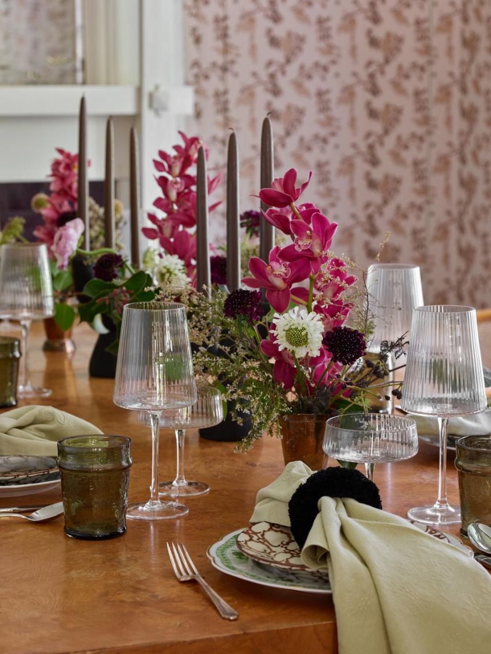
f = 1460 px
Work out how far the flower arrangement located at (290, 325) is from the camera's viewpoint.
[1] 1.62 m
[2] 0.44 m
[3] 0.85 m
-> [1]
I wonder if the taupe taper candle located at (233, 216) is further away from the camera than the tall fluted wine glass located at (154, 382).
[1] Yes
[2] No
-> [1]
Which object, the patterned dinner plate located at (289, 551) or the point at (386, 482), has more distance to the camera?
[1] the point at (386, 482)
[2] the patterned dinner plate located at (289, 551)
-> [1]
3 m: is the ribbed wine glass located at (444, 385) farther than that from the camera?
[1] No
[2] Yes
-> [1]
